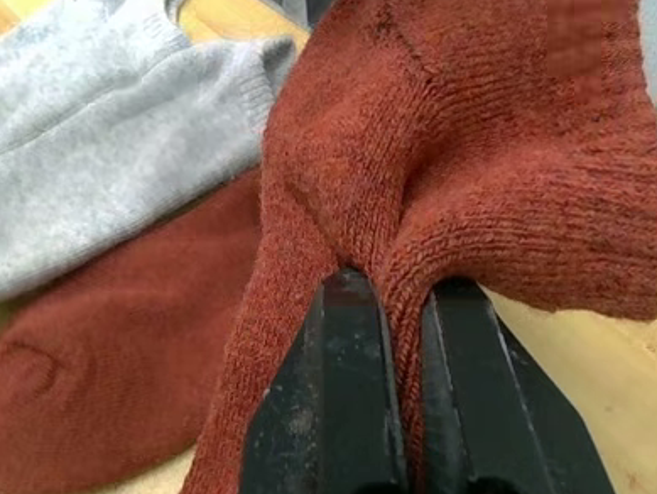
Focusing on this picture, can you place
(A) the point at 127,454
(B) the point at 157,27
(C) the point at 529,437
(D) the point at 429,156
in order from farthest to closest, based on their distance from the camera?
1. (B) the point at 157,27
2. (A) the point at 127,454
3. (D) the point at 429,156
4. (C) the point at 529,437

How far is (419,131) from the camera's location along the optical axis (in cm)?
9.8

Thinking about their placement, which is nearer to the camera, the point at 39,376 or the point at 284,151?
the point at 284,151

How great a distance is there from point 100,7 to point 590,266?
33.2cm

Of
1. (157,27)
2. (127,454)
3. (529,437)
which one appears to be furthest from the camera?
(157,27)

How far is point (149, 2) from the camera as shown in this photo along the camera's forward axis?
1.133ft

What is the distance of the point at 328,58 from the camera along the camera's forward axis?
118 mm

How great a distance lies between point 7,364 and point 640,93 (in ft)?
0.708

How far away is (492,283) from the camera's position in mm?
85

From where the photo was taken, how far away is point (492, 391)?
0.068 metres

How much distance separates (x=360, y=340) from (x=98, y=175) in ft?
0.763

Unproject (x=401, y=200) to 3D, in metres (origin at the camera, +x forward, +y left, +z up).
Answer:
(0.095, -0.011, 0.007)

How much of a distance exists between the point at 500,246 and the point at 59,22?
33.0 centimetres

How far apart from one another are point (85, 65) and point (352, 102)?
25.6cm

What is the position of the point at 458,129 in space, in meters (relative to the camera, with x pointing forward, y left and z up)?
(0.098, -0.019, 0.018)

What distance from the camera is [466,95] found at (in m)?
0.097

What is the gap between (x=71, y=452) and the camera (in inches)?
8.36

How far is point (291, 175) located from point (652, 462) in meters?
0.163

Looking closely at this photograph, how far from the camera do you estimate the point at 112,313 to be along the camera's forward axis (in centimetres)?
23.9

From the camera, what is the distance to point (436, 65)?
9.9 centimetres

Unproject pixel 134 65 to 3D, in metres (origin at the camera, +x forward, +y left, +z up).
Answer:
(0.316, 0.094, 0.088)

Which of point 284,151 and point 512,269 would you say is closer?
point 512,269

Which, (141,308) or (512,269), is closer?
(512,269)
